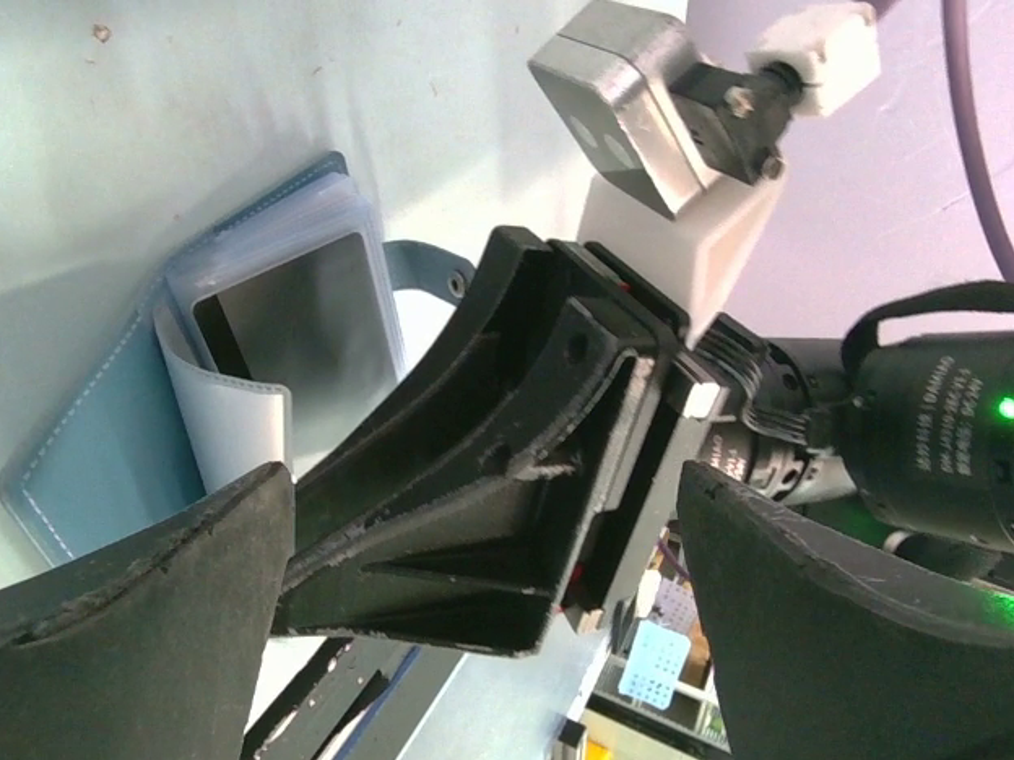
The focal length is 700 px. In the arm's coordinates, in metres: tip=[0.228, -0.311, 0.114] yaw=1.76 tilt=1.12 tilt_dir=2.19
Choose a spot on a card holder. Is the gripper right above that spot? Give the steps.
Card holder: at (101, 471)
Spot straight below the gripper: (201, 390)
Error right in the picture ≈ -0.019 m
Error up in the picture ≈ -0.022 m
Picture right, in the arm's axes = (cos(yaw), sin(yaw)) = (cos(1.76), sin(1.76)) = (-0.188, 0.982)
Picture up, in the arm's axes = (-sin(yaw), cos(yaw)) = (-0.982, -0.188)
Move = error right · picture right + error up · picture up = -0.019 · (-0.188, 0.982) + (-0.022) · (-0.982, -0.188) = (0.025, -0.015) m
Goal = tip + move = (0.228, -0.311) + (0.025, -0.015) = (0.253, -0.326) m
Distance to move = √(0.025² + (-0.015)²) = 0.029 m
Lined up (within 0.02 m)? 0.029 ≥ 0.02, so no
